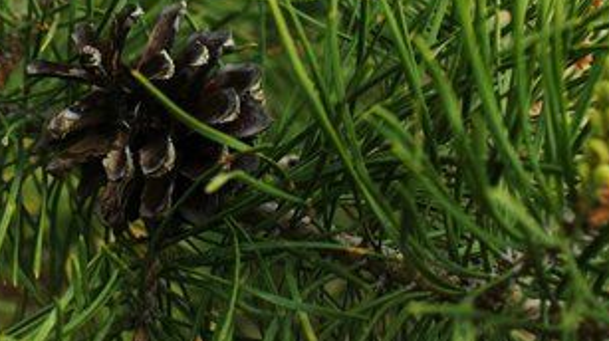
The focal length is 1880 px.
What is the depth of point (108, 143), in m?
0.361
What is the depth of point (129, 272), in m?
0.362
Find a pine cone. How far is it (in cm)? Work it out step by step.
Pixel: (145, 127)
Edge pixels: (48, 165), (258, 78)
Span in the image = √((258 − 48)² + (165 − 78)²) = 227 px
Actual span ≈ 4.4 cm
Depth = focal length × actual span / span in the image = 1880 × 4.4 / 227 = 36.4 cm
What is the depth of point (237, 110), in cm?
35.1
